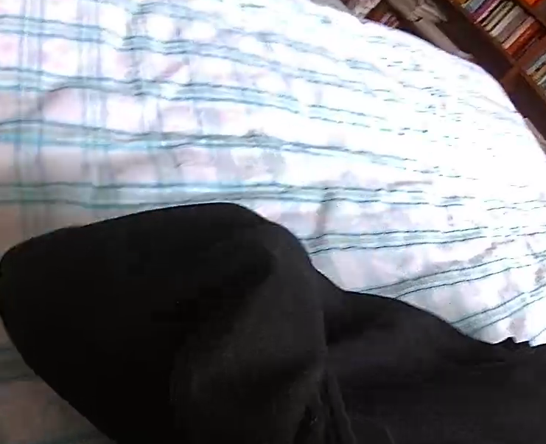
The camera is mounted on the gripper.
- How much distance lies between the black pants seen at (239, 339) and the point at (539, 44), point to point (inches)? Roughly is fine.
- 90 in
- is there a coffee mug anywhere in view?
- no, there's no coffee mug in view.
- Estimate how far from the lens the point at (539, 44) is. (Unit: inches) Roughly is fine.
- 70 in
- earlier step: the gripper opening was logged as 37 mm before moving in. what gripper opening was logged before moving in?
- the gripper opening was logged as 37 mm.
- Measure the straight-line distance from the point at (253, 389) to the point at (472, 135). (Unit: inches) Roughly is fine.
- 20 in
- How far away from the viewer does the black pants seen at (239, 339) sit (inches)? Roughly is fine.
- 4 in
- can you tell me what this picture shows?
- a piece of black fabric lies on a white sheet with blue-green plaid lines, with some books on shelves in the top right corner.
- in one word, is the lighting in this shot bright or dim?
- bright
